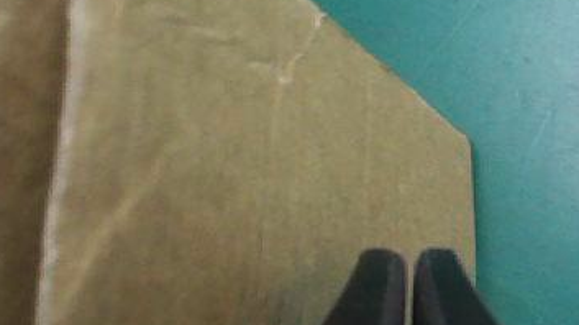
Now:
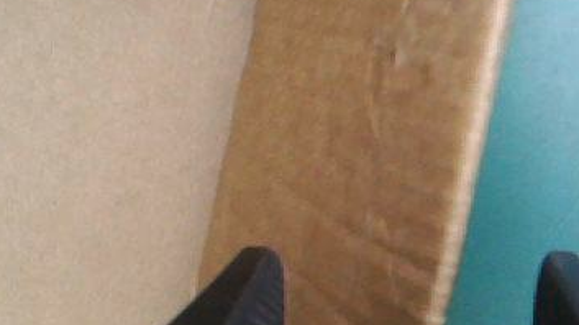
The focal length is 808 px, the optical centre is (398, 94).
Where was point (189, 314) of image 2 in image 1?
on the gripper
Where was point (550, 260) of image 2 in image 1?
on the gripper
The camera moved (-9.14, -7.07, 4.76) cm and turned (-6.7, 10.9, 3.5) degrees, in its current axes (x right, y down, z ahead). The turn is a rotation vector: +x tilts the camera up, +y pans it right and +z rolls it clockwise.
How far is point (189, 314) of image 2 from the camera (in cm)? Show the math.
Match in image 1: it moves with the camera, so can't triangulate
Depth ≈ 9.6 cm
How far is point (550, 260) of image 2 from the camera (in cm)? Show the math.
Match in image 1: it moves with the camera, so can't triangulate
Depth ≈ 11.5 cm
